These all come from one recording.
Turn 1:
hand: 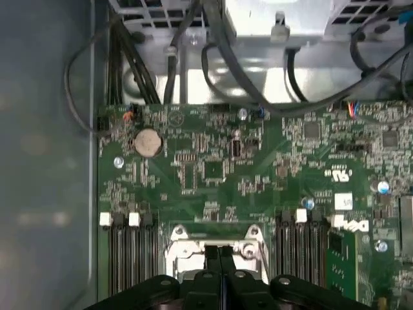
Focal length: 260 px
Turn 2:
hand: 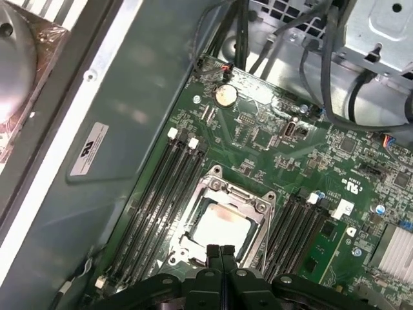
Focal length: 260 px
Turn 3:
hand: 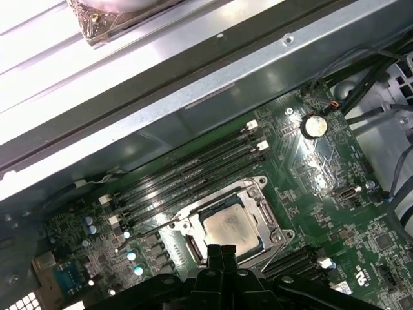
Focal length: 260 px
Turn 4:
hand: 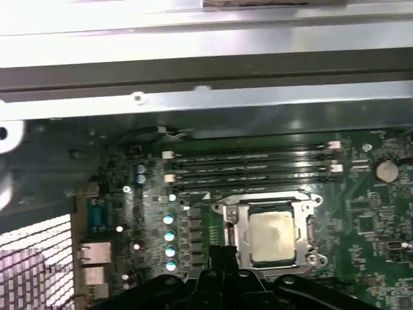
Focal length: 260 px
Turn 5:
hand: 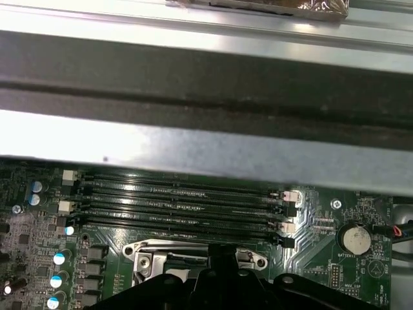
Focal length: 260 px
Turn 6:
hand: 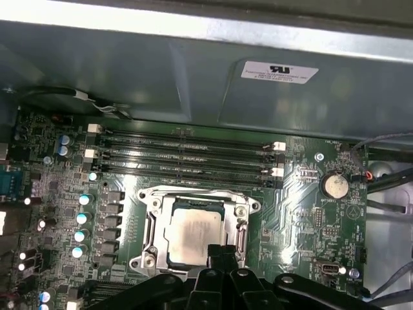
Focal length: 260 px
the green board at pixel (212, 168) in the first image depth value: 19.2 cm
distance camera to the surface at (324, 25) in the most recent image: 7.1 cm
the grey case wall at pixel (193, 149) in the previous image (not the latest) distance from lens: 3.8 cm
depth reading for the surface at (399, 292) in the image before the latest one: 19.6 cm
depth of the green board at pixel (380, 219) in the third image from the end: 23.8 cm
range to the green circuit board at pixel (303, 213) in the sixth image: 21.4 cm
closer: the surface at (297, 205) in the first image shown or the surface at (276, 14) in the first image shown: the surface at (276, 14) in the first image shown
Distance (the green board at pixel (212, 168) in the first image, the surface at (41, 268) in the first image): 12.0 cm
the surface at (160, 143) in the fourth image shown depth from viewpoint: 23.7 cm
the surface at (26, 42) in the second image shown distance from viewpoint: 25.1 cm
